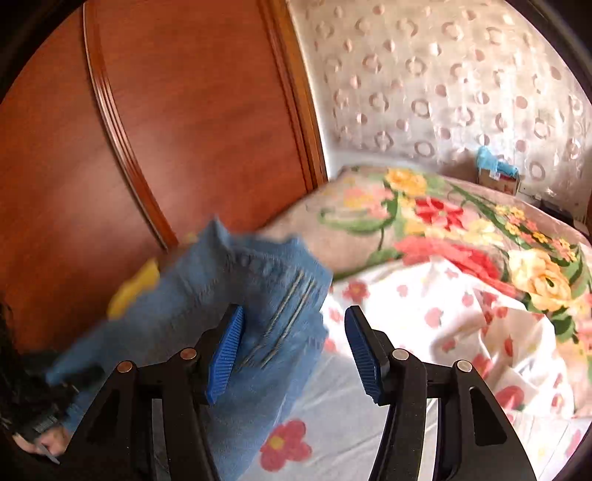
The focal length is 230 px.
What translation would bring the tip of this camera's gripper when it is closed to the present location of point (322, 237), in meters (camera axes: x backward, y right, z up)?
(-0.615, 0.082, 0.084)

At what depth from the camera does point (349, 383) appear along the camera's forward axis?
0.20m

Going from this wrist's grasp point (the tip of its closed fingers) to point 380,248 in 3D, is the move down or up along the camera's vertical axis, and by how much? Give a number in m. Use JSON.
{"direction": "up", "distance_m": 0.047}

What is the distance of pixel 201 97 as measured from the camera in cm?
54.1

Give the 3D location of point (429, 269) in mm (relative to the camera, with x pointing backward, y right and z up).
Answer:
(-514, 332, -44)

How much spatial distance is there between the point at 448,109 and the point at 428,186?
0.82m

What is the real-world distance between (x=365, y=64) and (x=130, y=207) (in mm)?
1679

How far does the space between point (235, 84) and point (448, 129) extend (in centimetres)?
141.9

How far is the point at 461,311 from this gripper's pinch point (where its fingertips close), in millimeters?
463

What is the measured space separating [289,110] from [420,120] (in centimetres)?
106.4

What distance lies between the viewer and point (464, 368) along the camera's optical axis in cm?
6.4

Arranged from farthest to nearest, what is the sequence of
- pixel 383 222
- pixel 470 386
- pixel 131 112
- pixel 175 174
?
1. pixel 383 222
2. pixel 175 174
3. pixel 131 112
4. pixel 470 386

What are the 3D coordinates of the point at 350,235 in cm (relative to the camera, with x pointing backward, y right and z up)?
(-72.4, 17.2, 5.2)

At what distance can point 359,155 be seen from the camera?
1.78m

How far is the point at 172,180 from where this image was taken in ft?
1.86

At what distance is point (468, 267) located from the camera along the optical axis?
0.53 meters

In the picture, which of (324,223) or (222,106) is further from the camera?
(324,223)

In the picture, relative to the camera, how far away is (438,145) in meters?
1.32

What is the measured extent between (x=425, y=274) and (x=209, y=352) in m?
0.54

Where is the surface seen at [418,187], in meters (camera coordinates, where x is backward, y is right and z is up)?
(-0.906, 0.543, 0.288)

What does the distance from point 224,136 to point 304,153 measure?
432mm

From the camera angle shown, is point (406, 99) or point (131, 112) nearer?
point (131, 112)

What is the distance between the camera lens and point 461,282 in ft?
1.52

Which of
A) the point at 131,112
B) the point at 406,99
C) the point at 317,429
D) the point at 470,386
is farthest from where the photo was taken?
the point at 406,99

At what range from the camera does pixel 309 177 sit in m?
1.07

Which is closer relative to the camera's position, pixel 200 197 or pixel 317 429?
pixel 317 429

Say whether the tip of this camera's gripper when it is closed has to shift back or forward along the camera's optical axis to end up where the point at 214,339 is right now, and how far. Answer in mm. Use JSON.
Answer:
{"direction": "back", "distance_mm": 38}
